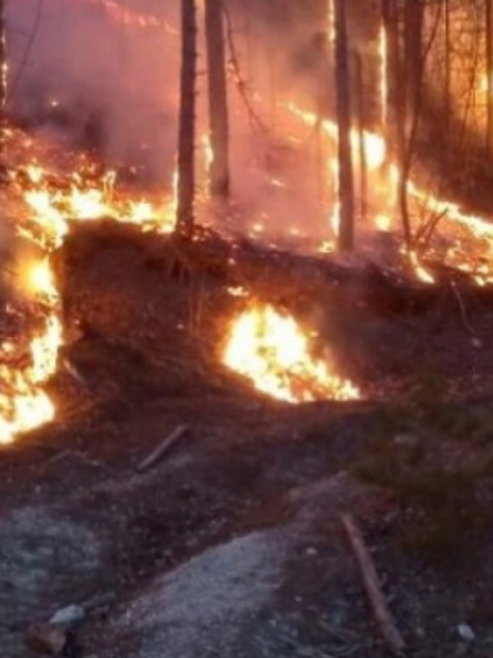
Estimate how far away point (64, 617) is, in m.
8.727
